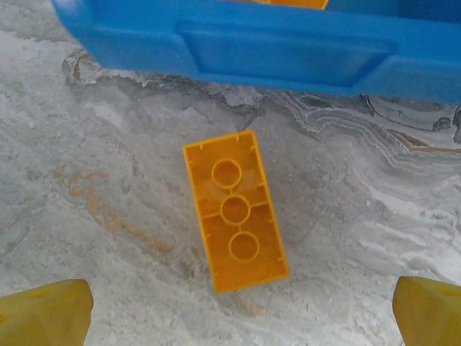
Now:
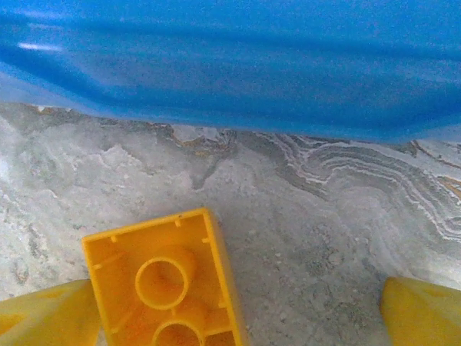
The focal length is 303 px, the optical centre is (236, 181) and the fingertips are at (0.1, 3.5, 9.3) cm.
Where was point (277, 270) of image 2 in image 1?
[290, 184]
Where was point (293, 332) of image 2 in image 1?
[301, 225]
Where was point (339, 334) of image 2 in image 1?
[329, 226]
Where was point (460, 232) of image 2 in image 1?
[402, 162]
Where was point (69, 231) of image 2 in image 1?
[158, 160]
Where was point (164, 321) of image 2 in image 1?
[226, 197]
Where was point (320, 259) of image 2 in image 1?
[316, 178]
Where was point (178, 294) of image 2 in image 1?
[235, 182]
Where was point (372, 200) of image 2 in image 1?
[347, 142]
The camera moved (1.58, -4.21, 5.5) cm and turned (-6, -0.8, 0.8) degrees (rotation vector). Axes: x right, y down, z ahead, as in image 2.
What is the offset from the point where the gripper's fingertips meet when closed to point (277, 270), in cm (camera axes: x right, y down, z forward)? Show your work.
Match in image 1: (290, 184)
Lens distortion: small
Corrected for the turn = (290, 184) rotated by (6, 0.8, -0.8) degrees = (294, 151)
Shift in y = 151 - 270 = -119 px
Pixels from centre = 151 - 181 = -30 px
Depth = (focal length × move down - pixels from centre × move ahead) / shift = (303 × (-4.21) - (-30) × 5.5) / (-119) = (-1275.63 - (-165)) / (-119) = -1110.63 / (-119) = 9.3 cm
Right of the camera = (x - centre x) × depth / focal length = (277 - 236) × 9.3 / 303 = 1.3 cm
Down from the camera = (y - centre y) × depth / focal length = (270 - 181) × 9.3 / 303 = 2.7 cm
From the fingertips = (right, down, depth) - fingertips = (1.3, 2.7, 9.3) - (0.1, 3.5, 9.3) = (1.2, -0.8, 0.0) cm
Would the fingertips close on that exact spot? yes
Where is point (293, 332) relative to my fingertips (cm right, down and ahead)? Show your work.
Match in image 1: (301, 225)
Lens distortion: small
Corrected for the turn = (301, 225) rotated by (6, 0.8, -0.8) degrees = (305, 192)
Shift in y = 192 - 332 = -140 px
Pixels from centre = 192 - 181 = 11 px
Depth = (focal length × move down - pixels from centre × move ahead) / shift = (303 × (-4.21) - 11 × 5.5) / (-140) = (-1275.63 - 60.5) / (-140) = -1336.13 / (-140) = 9.5 cm
Right of the camera = (x - centre x) × depth / focal length = (293 - 236) × 9.5 / 303 = 1.8 cm
Down from the camera = (y - centre y) × depth / focal length = (332 - 181) × 9.5 / 303 = 4.7 cm
From the fingertips = (right, down, depth) - fingertips = (1.8, 4.7, 9.5) - (0.1, 3.5, 9.3) = (1.7, 1.2, 0.2) cm
Would the fingertips close on that exact spot? maybe
